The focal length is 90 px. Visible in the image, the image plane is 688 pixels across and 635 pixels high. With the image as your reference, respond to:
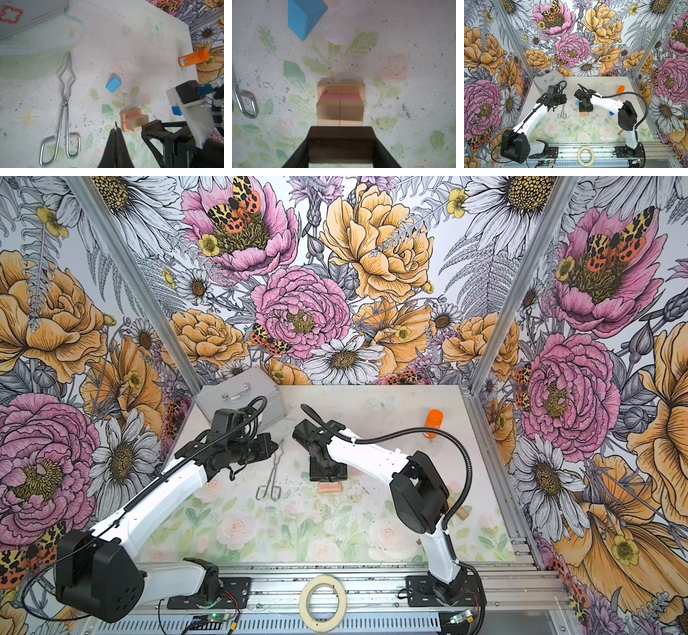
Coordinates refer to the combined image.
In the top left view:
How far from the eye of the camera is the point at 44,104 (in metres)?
0.215

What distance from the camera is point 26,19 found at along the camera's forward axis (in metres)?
0.197

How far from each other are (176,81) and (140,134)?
0.310 metres

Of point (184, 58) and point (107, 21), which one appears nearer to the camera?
point (107, 21)

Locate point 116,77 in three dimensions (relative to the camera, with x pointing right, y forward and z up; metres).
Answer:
(0.014, 0.282, 0.020)

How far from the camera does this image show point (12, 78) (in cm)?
19.7

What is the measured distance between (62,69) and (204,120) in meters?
0.296

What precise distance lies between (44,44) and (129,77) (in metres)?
0.250

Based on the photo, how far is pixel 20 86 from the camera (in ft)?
0.659

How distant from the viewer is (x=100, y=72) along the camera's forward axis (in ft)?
0.918

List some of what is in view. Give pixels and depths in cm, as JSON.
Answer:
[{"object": "dark brown bar", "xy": [152, 125], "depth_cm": 22.5}]

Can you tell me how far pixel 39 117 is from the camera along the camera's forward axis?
0.209 metres

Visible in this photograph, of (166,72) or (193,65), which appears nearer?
(166,72)

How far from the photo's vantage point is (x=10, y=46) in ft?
0.661

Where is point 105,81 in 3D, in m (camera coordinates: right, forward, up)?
(-0.019, 0.284, 0.007)

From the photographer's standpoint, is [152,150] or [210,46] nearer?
[152,150]

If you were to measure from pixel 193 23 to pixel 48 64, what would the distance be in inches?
33.93

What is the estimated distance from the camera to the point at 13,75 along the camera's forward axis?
198 mm
